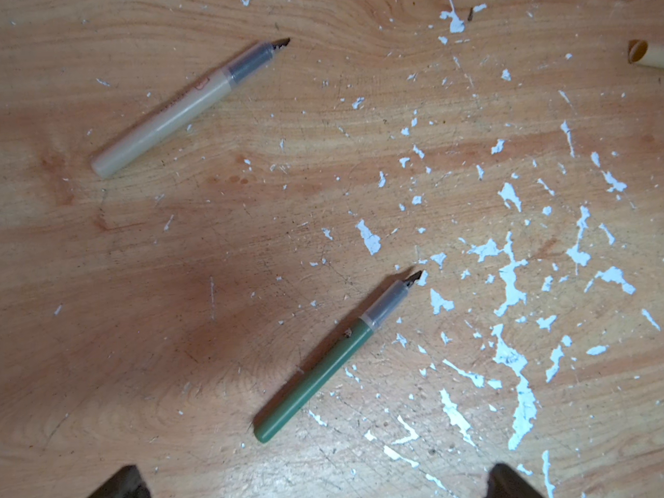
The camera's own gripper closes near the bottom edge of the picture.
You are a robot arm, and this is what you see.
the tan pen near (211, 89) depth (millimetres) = 180
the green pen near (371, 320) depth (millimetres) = 190
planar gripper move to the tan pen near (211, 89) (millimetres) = left by 50 and up by 91
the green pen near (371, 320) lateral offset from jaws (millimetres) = right by 34
